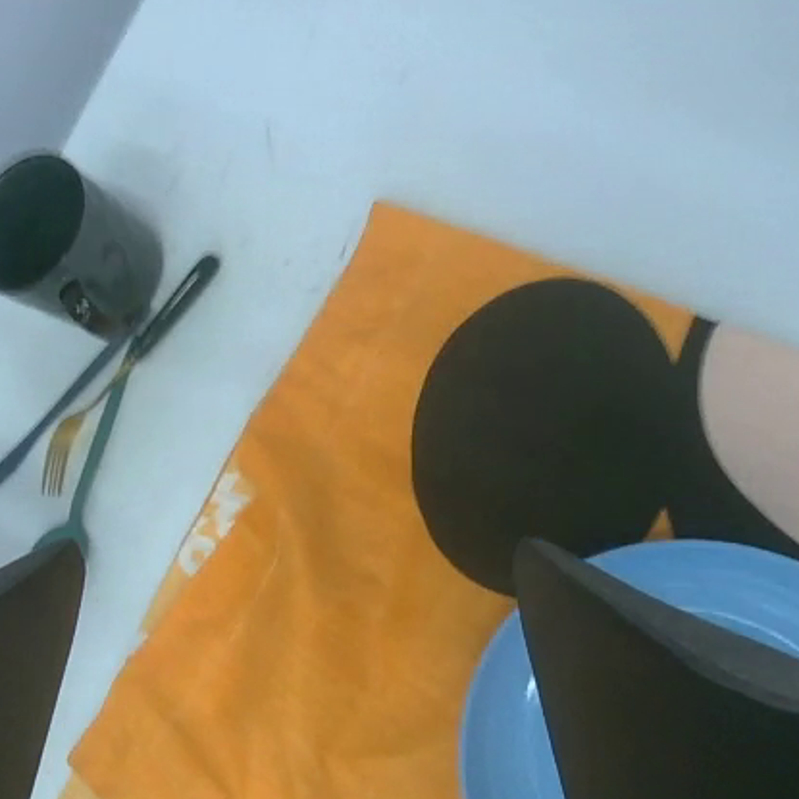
[request] Say the black cup is blown leftward. Does it drift toward the middle or the edge of the image?
[reply] the edge
[request] Nudging the black cup sideways with fingers on its left side in the camera's view: toward the gripper or away from the gripper?
[reply] toward the gripper
